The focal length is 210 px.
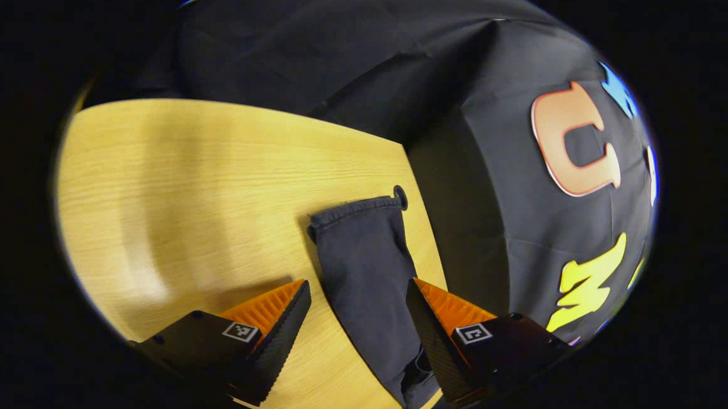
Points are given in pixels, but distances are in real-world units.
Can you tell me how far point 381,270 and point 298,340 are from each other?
0.467 feet

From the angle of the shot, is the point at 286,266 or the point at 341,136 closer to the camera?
the point at 286,266

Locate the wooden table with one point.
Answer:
(184, 192)

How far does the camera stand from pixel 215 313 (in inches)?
3.41

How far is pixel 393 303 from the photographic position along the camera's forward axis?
0.783 feet

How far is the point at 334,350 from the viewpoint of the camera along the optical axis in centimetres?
14.7

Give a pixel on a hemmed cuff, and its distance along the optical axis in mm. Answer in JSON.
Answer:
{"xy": [354, 209], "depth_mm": 224}

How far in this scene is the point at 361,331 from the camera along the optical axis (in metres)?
0.18

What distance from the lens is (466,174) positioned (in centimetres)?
39.7

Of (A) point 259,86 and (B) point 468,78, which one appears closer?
(B) point 468,78

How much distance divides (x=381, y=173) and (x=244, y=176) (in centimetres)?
24.2

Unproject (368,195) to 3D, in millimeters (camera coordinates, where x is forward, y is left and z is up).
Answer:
(285, -6, 15)

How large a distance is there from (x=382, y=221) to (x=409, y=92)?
383mm

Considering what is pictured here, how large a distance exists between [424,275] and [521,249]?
0.24 metres

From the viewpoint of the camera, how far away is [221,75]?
1.028 ft

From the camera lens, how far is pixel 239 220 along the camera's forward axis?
129mm

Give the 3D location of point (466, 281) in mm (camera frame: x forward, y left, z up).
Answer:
(443, -267, -230)

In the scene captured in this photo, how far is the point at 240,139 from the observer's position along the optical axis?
14.3 centimetres

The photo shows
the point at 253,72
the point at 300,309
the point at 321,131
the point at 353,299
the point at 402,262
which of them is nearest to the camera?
the point at 300,309
